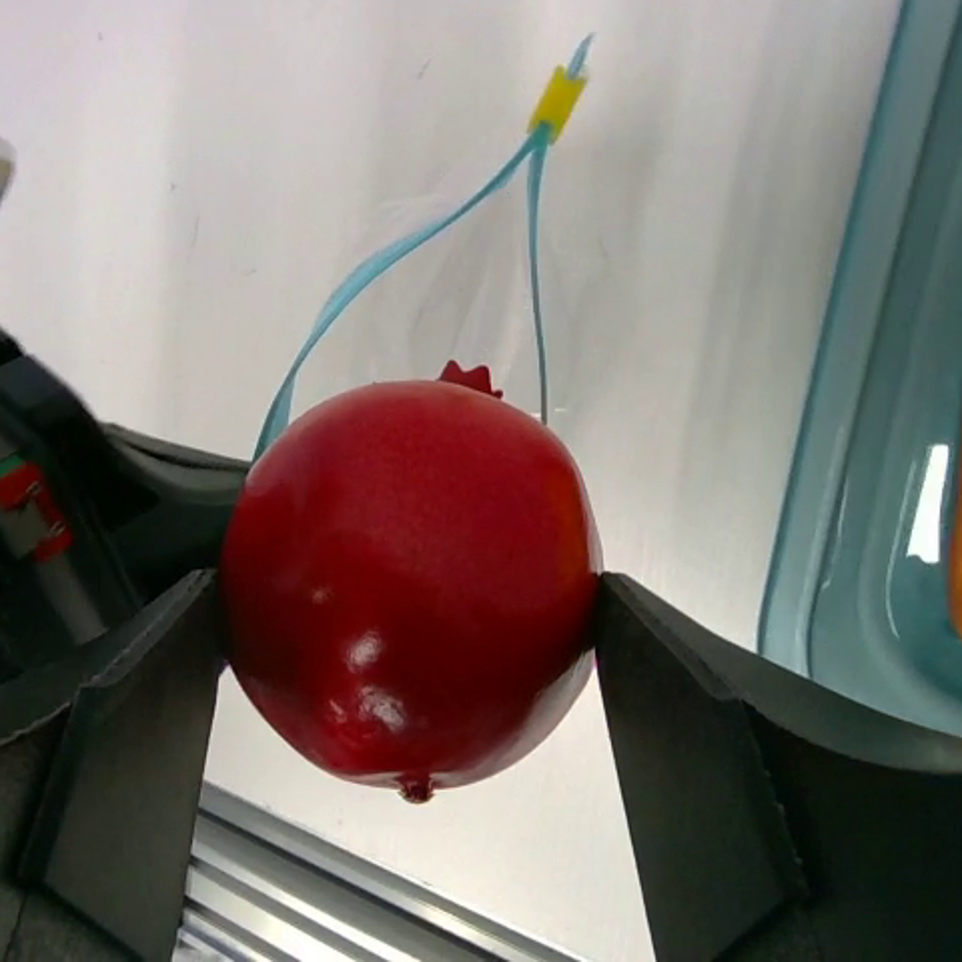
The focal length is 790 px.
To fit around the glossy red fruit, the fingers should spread 6.7 cm.
